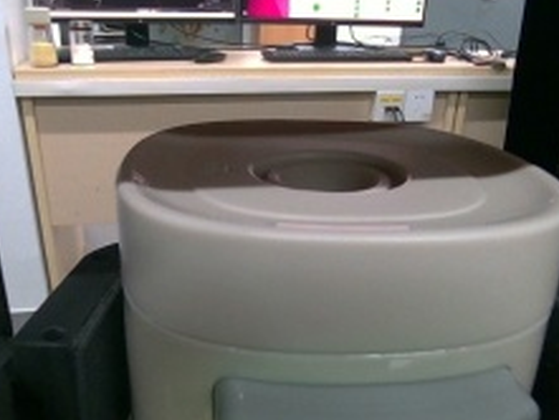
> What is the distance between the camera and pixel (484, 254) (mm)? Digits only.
63
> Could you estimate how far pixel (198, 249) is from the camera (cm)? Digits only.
6.2
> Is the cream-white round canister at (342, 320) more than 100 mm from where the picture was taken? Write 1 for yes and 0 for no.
0
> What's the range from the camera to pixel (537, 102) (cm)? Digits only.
142.1
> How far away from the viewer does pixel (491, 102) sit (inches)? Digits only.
65.3
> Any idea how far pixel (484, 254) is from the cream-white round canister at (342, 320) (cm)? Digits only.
1.8
